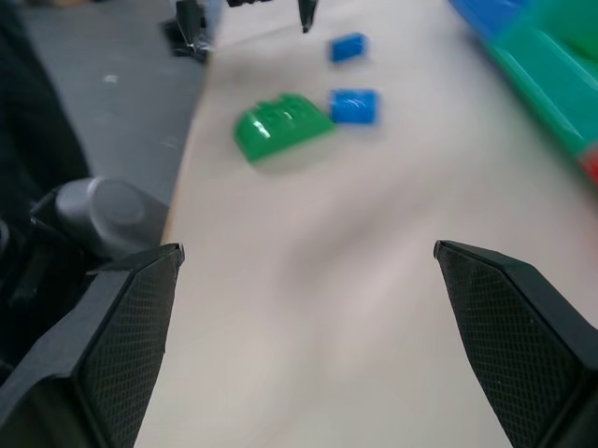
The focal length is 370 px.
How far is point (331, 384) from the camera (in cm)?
14.6
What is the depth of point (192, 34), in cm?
24.3
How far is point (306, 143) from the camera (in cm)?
24.8
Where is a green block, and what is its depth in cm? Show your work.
Position in the image: (273, 126)
Opposite edges: (235, 140), (316, 108)
Apparent size = √((316 − 235)² + (140 − 108)²) = 87 px
Actual size ≈ 5.8 cm
Distance = focal length × actual size ÷ apparent size = 370 × 5.8 ÷ 87 = 24.7 cm
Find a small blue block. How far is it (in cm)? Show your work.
Position in the image: (351, 106)
Opposite edges: (331, 106), (377, 106)
Apparent size = 377 − 331 = 46 px
Actual size ≈ 3.1 cm
Distance = focal length × actual size ÷ apparent size = 370 × 3.1 ÷ 46 = 24.9 cm
